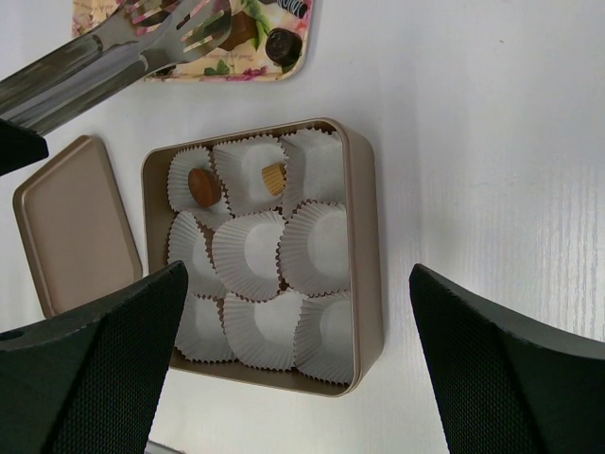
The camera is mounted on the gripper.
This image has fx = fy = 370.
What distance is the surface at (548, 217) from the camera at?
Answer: 23.0 centimeters.
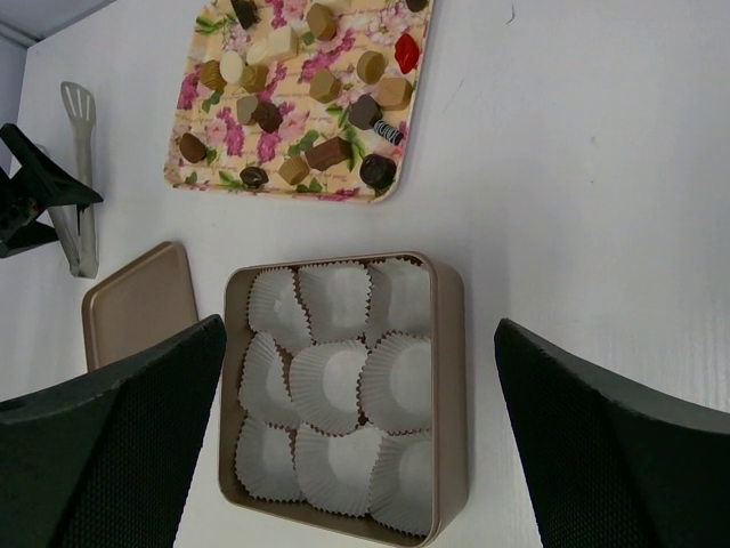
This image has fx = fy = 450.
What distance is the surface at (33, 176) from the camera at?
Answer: 49.0 centimeters.
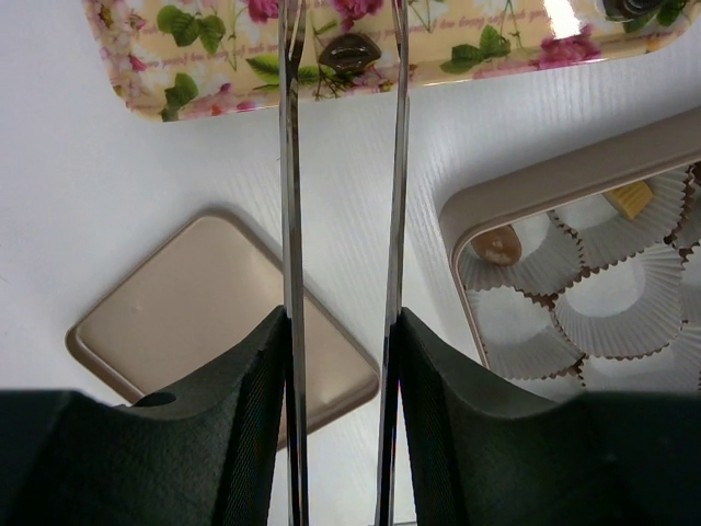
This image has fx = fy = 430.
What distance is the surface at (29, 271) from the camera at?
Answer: 31.4 centimeters.
